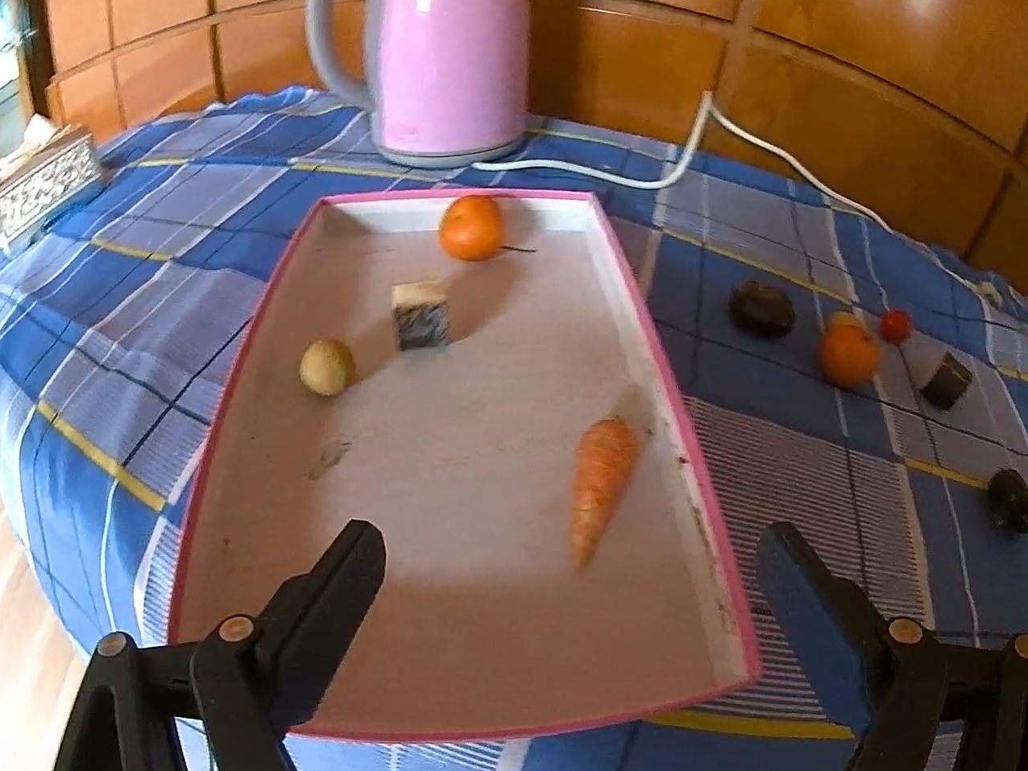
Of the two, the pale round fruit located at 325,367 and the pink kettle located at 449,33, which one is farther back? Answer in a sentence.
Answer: Between the pale round fruit located at 325,367 and the pink kettle located at 449,33, the object deeper in the scene is the pink kettle.
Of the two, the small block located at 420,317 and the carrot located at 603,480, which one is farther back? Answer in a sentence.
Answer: Between the small block located at 420,317 and the carrot located at 603,480, the object deeper in the scene is the small block.
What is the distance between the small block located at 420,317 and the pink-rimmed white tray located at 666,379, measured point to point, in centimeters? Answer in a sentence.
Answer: In the real scene, the small block located at 420,317 and the pink-rimmed white tray located at 666,379 are separated by 11.0 cm, point to point.
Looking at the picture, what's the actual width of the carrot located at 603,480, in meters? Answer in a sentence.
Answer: The physical width of the carrot located at 603,480 comes out to 0.020 m.
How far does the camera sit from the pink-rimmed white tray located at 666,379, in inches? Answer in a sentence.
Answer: Seen from the camera, the pink-rimmed white tray located at 666,379 lies at a depth of 8.0 in.
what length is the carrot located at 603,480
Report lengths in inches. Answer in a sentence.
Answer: In the real world, the longest dimension of the carrot located at 603,480 is about 2.2 in.
